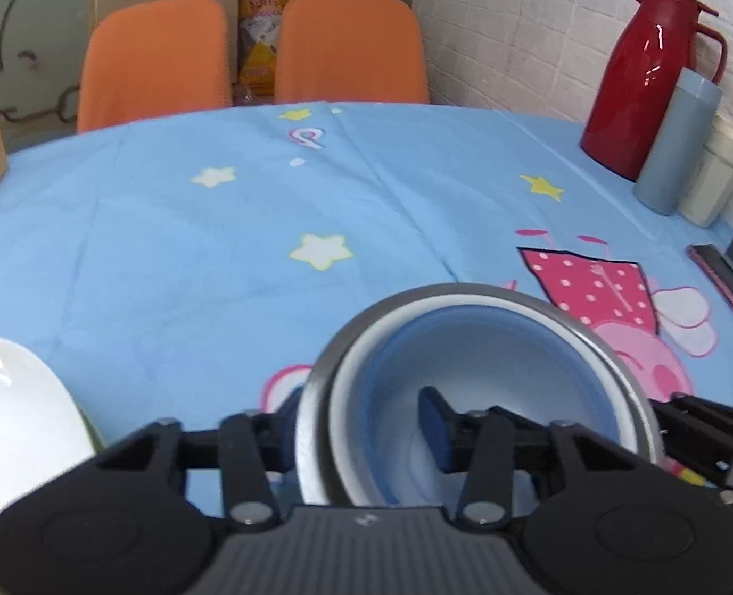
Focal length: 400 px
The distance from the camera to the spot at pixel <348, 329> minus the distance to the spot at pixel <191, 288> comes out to -7.3 cm.
